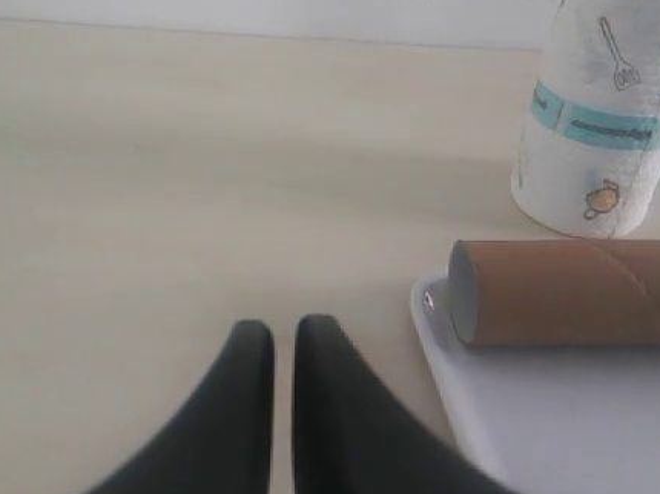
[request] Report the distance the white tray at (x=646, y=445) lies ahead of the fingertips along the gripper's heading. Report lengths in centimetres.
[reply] 15.7 cm
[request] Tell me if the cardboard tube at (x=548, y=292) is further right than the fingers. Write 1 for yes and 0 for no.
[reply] 1
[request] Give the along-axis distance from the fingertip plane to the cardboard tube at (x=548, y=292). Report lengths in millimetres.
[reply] 182 mm
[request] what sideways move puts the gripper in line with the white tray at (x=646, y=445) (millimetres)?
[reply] right by 147 mm
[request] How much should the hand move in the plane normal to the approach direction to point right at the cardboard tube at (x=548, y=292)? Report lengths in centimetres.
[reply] right by 10.9 cm, then down by 7.3 cm
